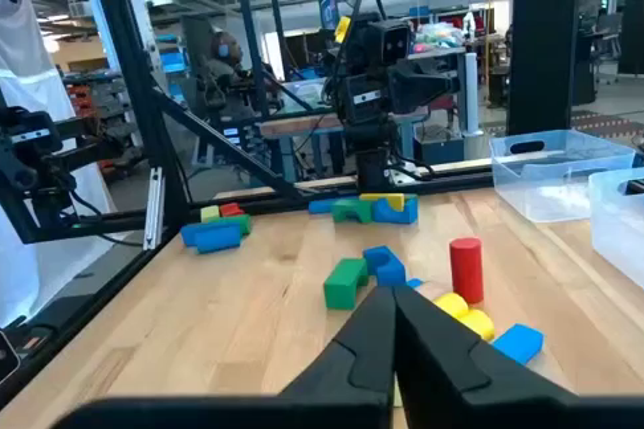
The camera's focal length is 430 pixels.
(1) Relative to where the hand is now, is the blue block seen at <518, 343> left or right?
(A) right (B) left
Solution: A
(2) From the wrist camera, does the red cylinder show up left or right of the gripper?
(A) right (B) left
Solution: A
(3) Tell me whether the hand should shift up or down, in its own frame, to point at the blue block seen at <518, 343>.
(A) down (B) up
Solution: A
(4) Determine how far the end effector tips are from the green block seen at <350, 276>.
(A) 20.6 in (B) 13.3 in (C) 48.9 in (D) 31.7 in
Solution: B
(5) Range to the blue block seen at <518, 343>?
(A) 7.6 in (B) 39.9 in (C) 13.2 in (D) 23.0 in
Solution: C
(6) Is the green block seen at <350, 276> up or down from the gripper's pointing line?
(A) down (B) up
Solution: A
